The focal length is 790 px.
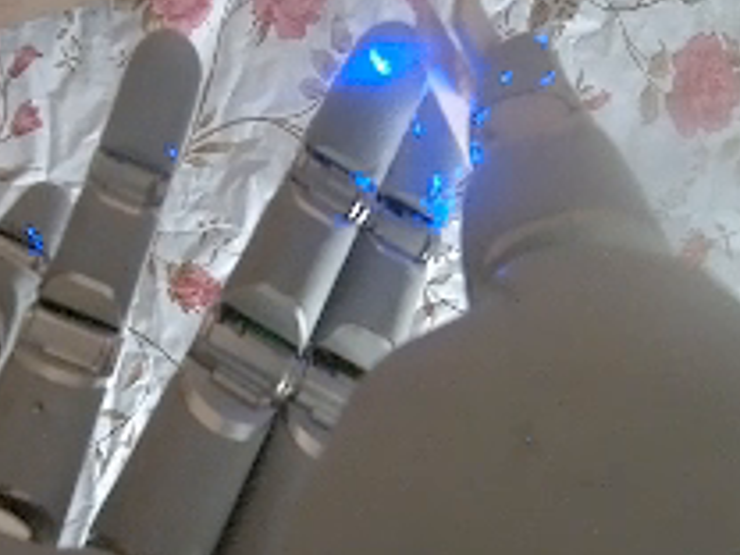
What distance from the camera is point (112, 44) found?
516mm

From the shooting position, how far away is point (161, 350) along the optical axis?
53.2 centimetres

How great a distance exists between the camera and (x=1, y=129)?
0.49 metres

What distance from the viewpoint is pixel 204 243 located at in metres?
0.54

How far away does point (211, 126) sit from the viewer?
0.55 metres

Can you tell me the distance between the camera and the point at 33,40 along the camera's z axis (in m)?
0.49

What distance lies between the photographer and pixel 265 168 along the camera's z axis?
561 millimetres

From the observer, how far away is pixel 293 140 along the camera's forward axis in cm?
57.0
